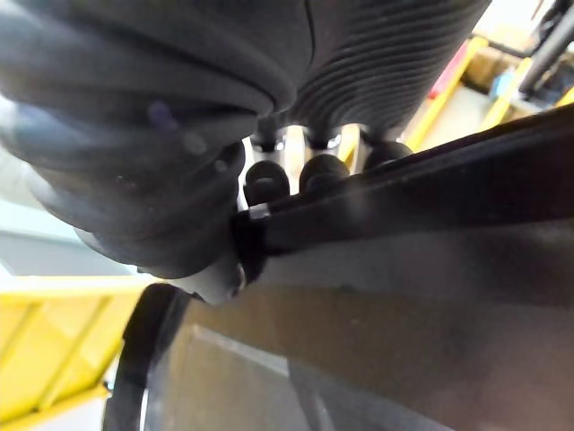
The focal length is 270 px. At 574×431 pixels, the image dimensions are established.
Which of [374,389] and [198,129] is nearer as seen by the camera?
[198,129]

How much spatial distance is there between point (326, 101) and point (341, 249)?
0.148 ft

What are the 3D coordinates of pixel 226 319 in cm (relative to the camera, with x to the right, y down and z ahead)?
(-2.5, 4.3, 12.7)

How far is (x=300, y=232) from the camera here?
0.299ft

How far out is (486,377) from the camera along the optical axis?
63 millimetres

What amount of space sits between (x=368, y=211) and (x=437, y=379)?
48 millimetres

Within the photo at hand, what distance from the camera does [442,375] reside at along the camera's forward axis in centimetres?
7.0

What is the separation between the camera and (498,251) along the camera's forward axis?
0.200ft

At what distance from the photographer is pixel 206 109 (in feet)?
0.17

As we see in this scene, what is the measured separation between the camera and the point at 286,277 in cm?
10.1

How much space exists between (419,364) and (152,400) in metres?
0.17

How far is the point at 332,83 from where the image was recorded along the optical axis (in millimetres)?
73

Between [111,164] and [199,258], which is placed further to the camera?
[199,258]

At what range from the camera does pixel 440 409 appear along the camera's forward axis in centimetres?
7.1

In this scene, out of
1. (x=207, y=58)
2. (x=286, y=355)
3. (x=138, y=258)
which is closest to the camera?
(x=207, y=58)

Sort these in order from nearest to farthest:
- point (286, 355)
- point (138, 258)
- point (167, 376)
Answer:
point (138, 258) < point (286, 355) < point (167, 376)

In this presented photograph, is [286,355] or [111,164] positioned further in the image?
[286,355]

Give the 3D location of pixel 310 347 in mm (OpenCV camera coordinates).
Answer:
(11, 44, 98)

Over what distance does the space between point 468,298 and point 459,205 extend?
0.02 m

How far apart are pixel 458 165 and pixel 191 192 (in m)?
0.06

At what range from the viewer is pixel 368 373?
0.277ft

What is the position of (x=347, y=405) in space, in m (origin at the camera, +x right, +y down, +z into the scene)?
(0.022, 0.058, 0.088)
